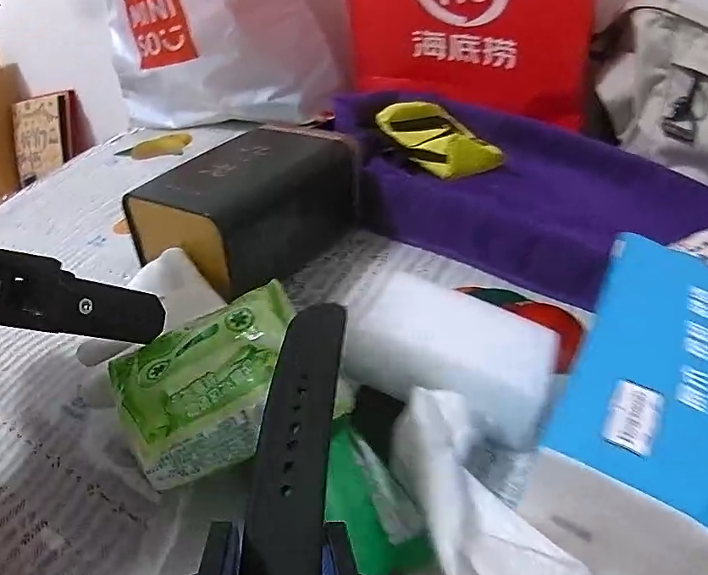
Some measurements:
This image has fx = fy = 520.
Let me know the depth of the point at (182, 40). I need it in centimetres. Just the number. 45.0
How distant is the point at (184, 411) from the point at (689, 404) in centimetres? Just the number. 16.7
is the point at (36, 432) nearer to camera compared to the point at (184, 411) No.
closest to cam between the point at (225, 280) and the point at (435, 254)? point at (225, 280)
What distance separates the point at (544, 202) from the camera in centimetres? Just the number. 37.6
Distance from camera to the point at (689, 404): does it exceed 30 cm? No.
